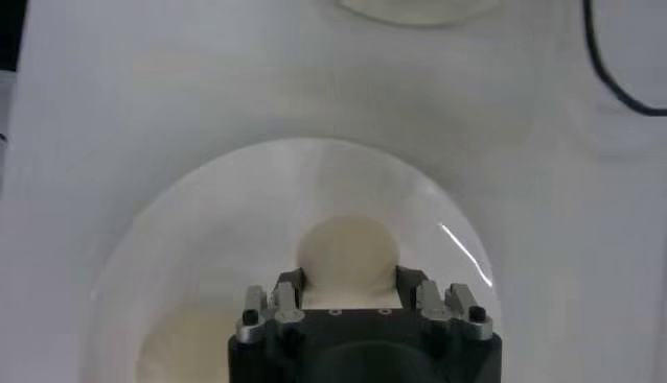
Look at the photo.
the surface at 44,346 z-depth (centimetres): 24.1
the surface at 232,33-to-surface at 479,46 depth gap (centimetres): 4.3
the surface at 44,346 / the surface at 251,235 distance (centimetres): 16.3
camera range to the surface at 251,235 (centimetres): 26.5
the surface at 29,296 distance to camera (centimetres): 24.0
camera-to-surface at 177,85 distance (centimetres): 26.5
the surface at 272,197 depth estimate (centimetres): 26.4
